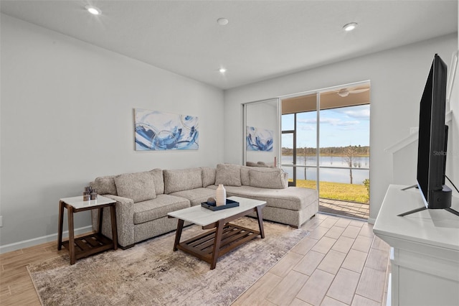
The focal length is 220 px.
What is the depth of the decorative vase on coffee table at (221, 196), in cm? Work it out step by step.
Endpoints: (221, 184), (220, 205)
Physical size ~ 26.5 cm
Size in pixels = sqrt((221 - 220)**2 + (205 - 184)**2) = 21 px
Depth = focal length * physical size / size in pixels = 220 * 26.5 / 21 = 277.6 cm
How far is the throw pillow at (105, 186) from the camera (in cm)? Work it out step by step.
Endpoints: (90, 185), (115, 185)
Physical size ~ 34.0 cm
Size in pixels = 115 - 90 = 25 px
Depth = focal length * physical size / size in pixels = 220 * 34.0 / 25 = 299.2 cm
